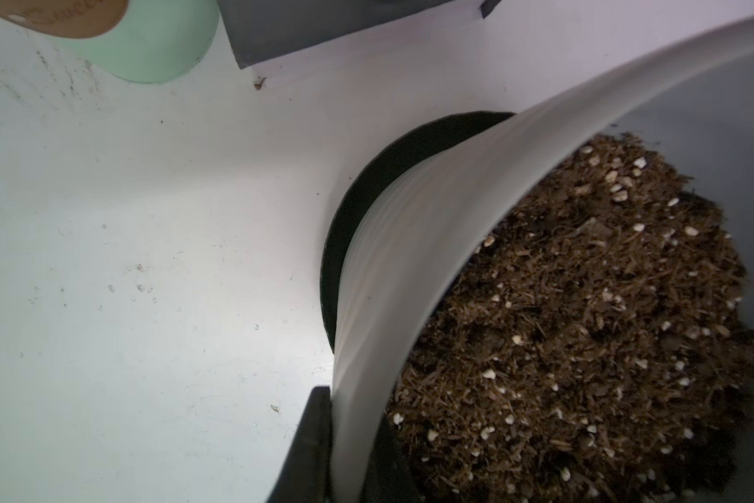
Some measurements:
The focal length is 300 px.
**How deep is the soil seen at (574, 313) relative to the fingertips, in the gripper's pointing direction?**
4.9 centimeters.

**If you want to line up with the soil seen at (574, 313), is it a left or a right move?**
Right.

